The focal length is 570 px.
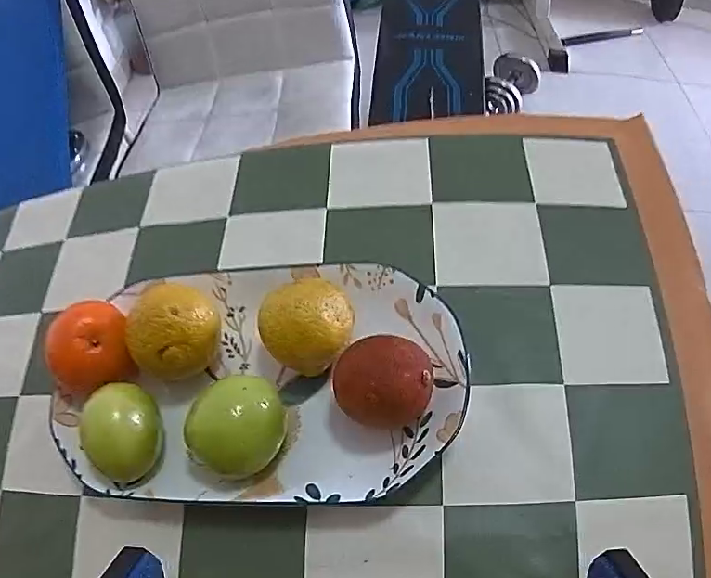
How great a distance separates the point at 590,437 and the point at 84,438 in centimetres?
30.9

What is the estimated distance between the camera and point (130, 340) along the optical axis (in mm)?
334

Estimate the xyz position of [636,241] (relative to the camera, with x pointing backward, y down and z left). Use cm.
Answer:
(-39.8, -4.3, -21.1)

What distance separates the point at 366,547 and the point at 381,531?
1.3 cm

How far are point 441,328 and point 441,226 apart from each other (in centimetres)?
10.3

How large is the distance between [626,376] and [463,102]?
118.9 cm

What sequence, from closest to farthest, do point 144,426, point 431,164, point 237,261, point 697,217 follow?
1. point 144,426
2. point 237,261
3. point 431,164
4. point 697,217

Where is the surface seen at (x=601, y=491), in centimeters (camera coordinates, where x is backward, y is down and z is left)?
(-30.3, 11.6, -14.8)

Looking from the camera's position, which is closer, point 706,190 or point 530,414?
point 530,414

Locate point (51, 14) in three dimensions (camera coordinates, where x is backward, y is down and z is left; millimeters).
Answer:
(-851, -526, 542)

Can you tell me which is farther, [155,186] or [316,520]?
[155,186]

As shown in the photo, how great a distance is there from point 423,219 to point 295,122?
0.616 metres

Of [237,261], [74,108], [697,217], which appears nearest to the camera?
[237,261]

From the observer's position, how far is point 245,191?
467 mm

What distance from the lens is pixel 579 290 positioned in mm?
380

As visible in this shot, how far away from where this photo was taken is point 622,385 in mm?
338

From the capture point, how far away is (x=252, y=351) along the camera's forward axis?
1.232 feet

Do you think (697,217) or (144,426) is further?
(697,217)

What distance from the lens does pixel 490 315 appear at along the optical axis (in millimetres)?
376

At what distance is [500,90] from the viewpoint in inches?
57.19

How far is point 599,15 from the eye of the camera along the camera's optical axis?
188.3cm

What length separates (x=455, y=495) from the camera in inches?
12.36

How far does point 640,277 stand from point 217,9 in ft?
3.021
